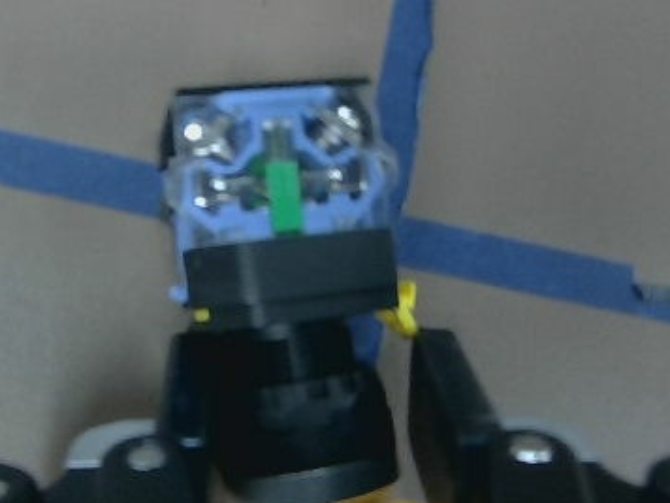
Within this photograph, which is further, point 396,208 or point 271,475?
point 396,208

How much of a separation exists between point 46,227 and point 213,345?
42 millimetres

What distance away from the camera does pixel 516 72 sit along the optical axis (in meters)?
0.186

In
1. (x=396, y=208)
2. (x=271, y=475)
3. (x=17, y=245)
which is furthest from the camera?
(x=396, y=208)

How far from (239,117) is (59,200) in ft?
0.133

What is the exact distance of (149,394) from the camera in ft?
0.531

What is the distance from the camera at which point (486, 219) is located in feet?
0.596

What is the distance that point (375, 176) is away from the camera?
14.6 cm

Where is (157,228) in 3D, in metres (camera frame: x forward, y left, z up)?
(0.163, 0.034, 0.004)

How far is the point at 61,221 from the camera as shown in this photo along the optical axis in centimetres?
15.9

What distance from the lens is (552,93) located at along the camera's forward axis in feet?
0.615

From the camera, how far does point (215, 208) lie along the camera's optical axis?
0.141 meters

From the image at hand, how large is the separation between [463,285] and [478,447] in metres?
0.066

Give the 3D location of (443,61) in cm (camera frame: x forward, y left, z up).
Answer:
(18.1, -2.2, 3.9)

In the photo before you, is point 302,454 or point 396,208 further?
point 396,208

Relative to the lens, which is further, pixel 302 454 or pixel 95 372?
pixel 95 372

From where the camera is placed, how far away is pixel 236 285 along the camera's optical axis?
13.7cm

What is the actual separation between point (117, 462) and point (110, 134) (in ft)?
0.248

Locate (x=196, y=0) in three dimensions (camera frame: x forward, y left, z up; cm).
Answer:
(16.8, 2.7, 5.0)

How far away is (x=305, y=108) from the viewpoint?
14.7 centimetres

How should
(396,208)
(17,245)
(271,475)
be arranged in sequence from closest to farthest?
1. (271,475)
2. (17,245)
3. (396,208)

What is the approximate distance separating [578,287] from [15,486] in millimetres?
123

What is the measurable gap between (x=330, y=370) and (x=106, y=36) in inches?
3.04
